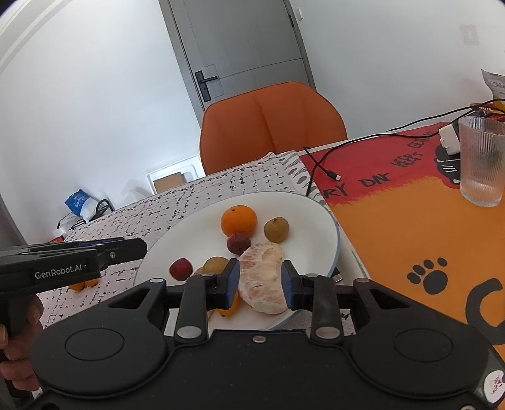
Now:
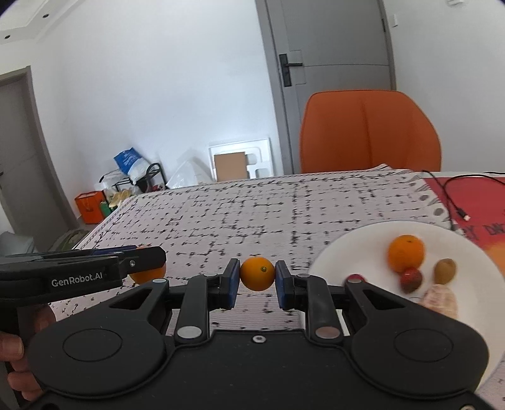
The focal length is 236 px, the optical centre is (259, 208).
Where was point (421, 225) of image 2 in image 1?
[255, 195]
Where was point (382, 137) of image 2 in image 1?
[281, 127]
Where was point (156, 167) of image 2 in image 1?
[105, 203]
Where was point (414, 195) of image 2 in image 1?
[283, 172]
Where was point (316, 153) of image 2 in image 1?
[216, 158]
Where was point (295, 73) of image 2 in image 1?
[212, 87]
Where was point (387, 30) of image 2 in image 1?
[295, 25]
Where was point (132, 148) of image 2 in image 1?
[80, 190]
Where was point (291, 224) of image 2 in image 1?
[169, 221]
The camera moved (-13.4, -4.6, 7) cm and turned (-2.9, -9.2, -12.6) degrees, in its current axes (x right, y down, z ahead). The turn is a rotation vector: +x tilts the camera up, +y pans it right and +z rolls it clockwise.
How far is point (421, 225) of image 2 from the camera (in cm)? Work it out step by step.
Match in image 1: (255, 195)
Lens distortion: too large to triangulate
Depth by eye ≈ 22.0 cm
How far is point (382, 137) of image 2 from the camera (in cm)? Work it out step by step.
Match in image 1: (281, 127)
Lens distortion: too large to triangulate
Depth by eye ≈ 65.2 cm
